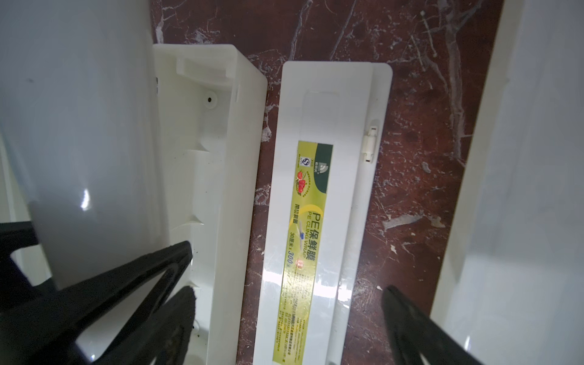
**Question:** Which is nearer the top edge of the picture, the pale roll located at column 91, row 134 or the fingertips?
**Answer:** The pale roll located at column 91, row 134.

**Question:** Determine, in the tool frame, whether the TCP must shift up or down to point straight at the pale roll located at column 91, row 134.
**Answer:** Up.

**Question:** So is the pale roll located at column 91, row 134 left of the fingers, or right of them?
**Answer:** Left.

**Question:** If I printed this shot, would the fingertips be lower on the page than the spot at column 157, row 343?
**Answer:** No.

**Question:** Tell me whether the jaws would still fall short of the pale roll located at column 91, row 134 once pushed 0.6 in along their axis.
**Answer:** Yes.

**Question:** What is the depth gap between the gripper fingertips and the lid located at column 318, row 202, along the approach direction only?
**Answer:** 9.2 cm.

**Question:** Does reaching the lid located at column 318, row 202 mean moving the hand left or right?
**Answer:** Right.

